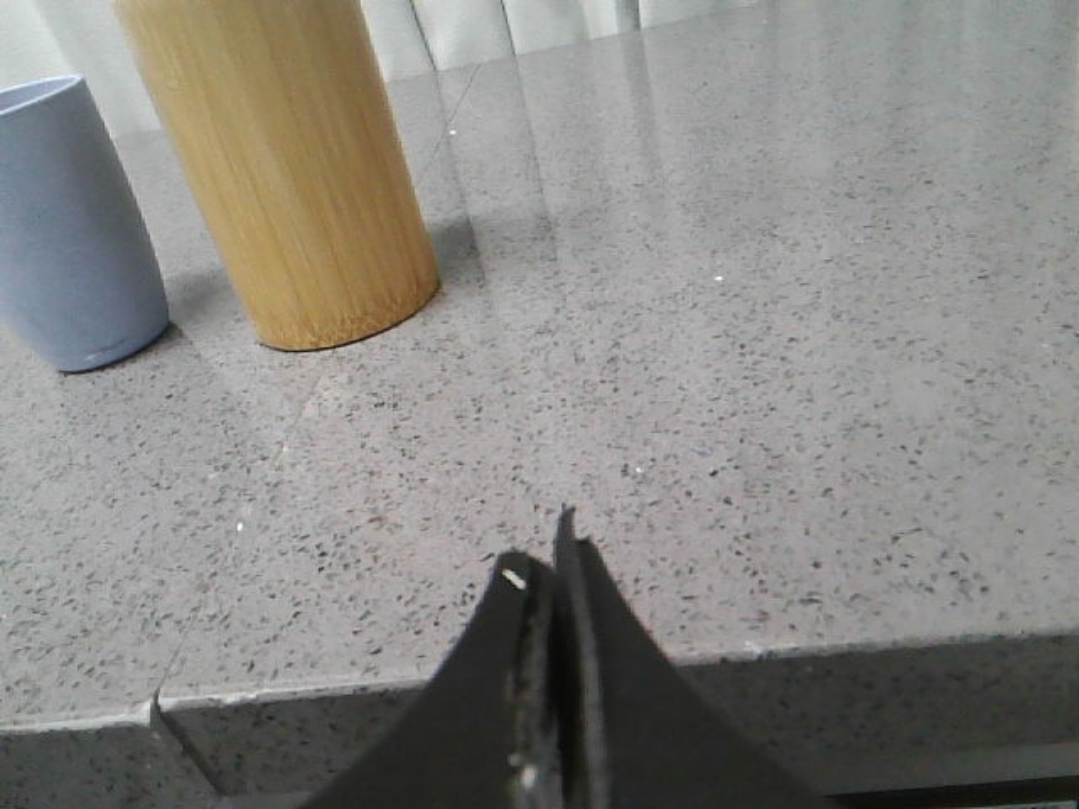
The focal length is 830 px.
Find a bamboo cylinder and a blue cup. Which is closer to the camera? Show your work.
Bamboo cylinder: at (279, 160), depth ~ 28.5 cm
Blue cup: at (69, 230), depth ~ 32.1 cm
Depths: 28.5 < 32.1
Closer: bamboo cylinder
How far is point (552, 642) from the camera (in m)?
0.10
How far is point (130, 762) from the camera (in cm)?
19.7
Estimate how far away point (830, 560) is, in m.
0.18
